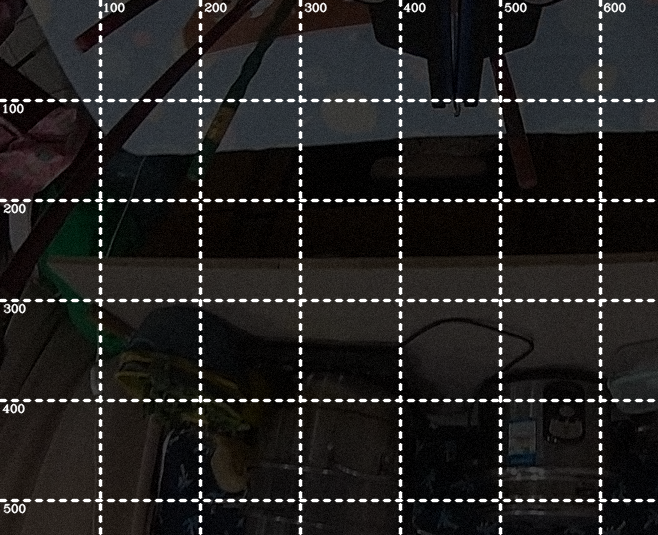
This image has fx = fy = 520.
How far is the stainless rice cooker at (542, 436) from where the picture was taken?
~29.4 inches.
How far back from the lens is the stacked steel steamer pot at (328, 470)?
~29.3 inches.
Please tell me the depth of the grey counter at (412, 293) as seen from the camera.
~26.9 inches.
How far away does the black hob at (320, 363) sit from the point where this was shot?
~33.6 inches.
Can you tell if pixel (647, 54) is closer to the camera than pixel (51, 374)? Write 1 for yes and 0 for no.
1
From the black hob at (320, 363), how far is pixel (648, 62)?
~26.1 inches.
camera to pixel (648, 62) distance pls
~14.1 inches.
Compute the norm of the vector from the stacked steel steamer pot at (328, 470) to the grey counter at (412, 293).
~11.9 inches.
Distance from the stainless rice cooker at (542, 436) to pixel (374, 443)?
~10.5 inches.
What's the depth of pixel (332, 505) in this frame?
~28.5 inches.
